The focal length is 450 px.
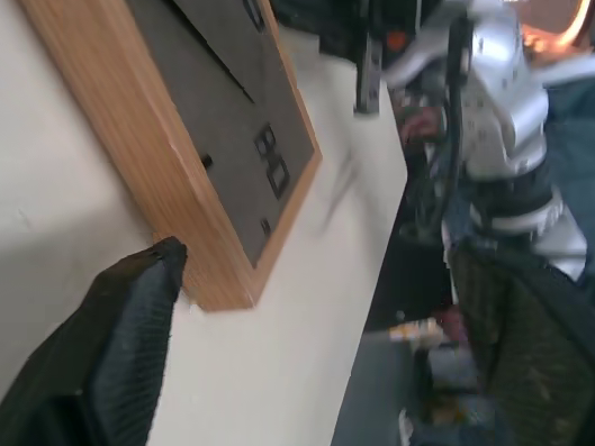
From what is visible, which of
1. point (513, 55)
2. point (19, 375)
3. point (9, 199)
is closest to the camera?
point (19, 375)

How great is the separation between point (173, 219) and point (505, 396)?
8.9cm

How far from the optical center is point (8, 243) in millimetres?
92

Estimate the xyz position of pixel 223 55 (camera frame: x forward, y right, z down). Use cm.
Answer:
(14.2, -2.4, -5.5)

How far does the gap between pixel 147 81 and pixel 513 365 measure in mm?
98

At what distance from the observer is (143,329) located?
0.074 meters

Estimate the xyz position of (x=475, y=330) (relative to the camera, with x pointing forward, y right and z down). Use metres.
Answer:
(0.089, 0.035, 0.021)

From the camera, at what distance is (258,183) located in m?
0.155

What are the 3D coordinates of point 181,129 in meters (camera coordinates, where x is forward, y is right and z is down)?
(0.114, -0.030, -0.024)

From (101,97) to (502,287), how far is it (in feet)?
0.324

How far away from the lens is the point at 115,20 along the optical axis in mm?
98

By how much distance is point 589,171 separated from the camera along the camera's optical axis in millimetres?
864

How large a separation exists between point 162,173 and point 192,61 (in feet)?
0.114

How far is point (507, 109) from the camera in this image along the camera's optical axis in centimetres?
26.8

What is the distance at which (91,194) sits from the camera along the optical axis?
0.114m

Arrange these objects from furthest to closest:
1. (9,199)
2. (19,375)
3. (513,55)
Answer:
1. (513,55)
2. (9,199)
3. (19,375)

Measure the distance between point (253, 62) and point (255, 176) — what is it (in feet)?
0.157

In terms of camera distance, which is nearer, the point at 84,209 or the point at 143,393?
the point at 143,393

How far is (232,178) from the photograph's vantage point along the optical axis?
13.6 centimetres

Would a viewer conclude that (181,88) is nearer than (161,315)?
No

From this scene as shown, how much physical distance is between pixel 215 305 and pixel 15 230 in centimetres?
6.5

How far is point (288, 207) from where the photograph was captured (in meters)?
0.182

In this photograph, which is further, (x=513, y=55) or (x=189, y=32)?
(x=513, y=55)
